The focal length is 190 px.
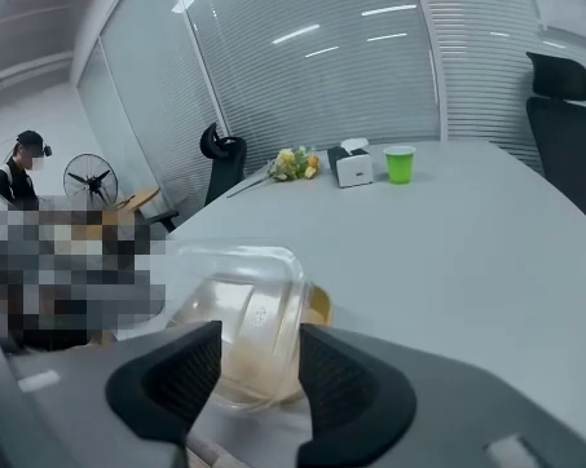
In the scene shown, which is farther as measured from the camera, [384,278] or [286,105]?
[286,105]

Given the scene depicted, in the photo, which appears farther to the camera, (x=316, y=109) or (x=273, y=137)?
(x=273, y=137)

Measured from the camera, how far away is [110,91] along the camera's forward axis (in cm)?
108.6

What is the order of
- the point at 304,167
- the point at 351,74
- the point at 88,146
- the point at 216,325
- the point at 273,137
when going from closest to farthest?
the point at 216,325 → the point at 304,167 → the point at 351,74 → the point at 273,137 → the point at 88,146

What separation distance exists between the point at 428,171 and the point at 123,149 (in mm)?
2458

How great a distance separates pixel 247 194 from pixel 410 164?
0.458m

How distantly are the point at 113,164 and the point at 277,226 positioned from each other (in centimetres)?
271.8

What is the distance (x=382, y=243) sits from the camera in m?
0.286

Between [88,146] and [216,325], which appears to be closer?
[216,325]

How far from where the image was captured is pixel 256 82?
2.621 ft

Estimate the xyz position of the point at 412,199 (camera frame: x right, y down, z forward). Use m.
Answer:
(0.239, -0.067, 0.368)

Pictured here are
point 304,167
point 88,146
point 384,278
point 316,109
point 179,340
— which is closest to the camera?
point 179,340

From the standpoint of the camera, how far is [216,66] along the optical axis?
31.29 inches

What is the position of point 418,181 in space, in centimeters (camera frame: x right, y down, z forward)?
(29.8, -12.0, 42.5)

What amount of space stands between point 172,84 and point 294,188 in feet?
3.878

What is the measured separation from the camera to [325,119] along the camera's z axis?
0.816 m

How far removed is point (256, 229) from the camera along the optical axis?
40.2cm

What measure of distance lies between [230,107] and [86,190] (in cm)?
216.7

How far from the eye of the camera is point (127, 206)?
3.606 feet

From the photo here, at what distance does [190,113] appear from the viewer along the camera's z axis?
1.010 metres

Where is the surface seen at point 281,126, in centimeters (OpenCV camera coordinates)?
(-4.6, -53.8, 90.0)

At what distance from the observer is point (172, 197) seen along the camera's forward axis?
61.86 inches

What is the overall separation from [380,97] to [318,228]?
0.706m
